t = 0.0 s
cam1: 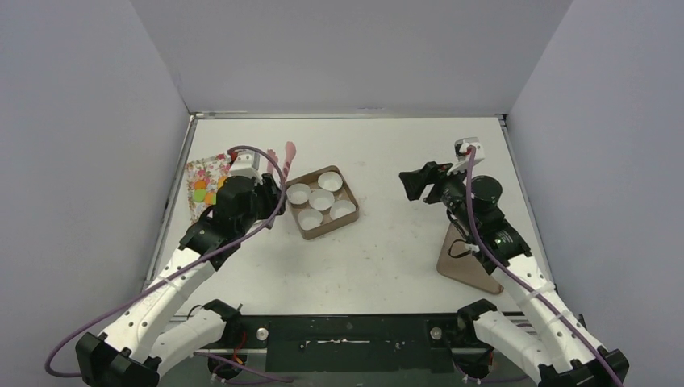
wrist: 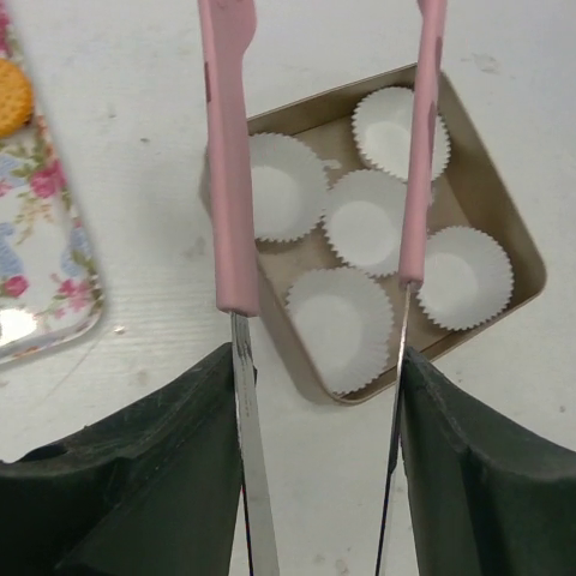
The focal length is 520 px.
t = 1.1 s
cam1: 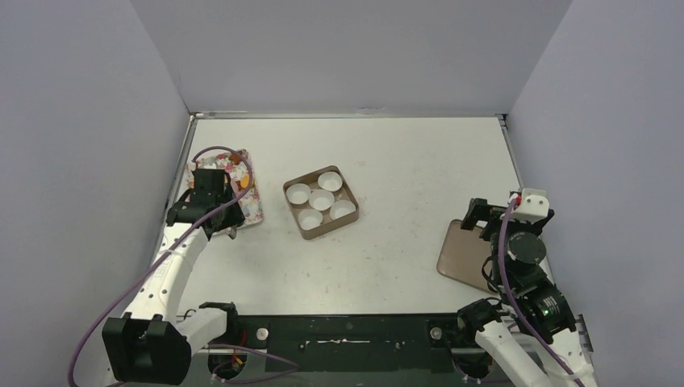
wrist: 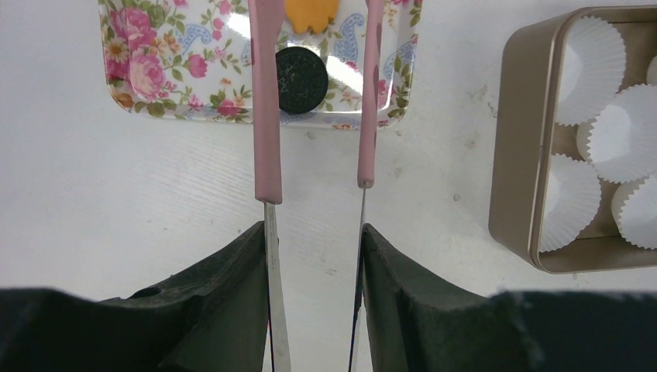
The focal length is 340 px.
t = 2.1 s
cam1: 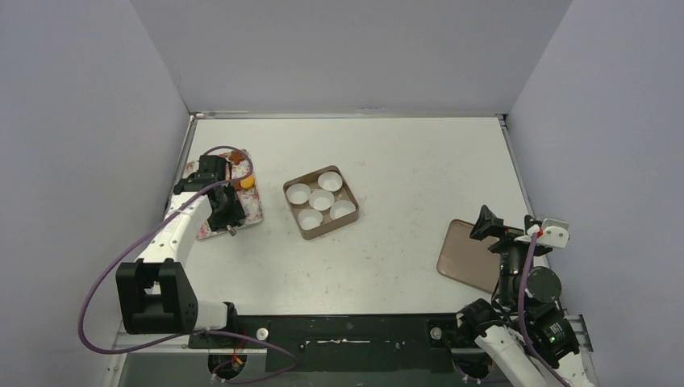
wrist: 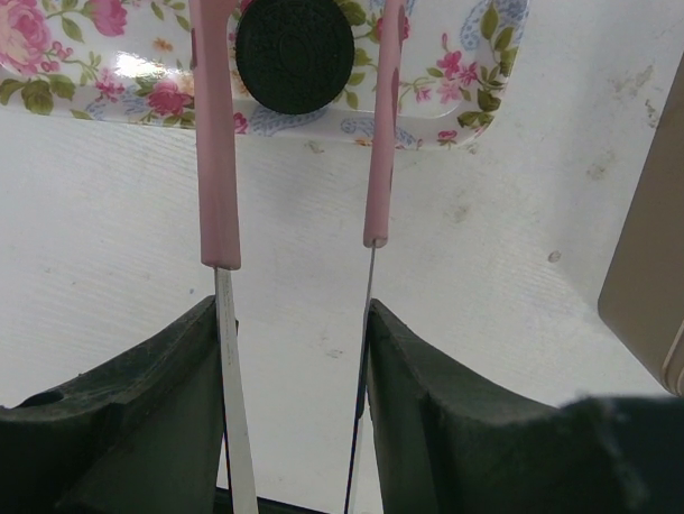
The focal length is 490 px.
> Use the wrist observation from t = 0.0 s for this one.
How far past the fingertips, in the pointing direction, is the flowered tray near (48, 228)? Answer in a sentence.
The axial distance from the jaws to the flowered tray near (48, 228) is 149 millimeters.
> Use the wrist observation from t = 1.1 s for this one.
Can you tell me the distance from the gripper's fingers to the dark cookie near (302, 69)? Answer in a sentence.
Measured from the fingertips, the dark cookie near (302, 69) is 134 millimeters away.
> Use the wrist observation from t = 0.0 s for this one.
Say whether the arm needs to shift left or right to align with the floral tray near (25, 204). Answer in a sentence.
Relative to the end effector, the floral tray near (25, 204) falls on the left.
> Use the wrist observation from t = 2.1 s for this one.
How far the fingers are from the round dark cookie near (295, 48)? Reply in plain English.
Straight-line range from the fingertips to the round dark cookie near (295, 48): 97 millimeters.
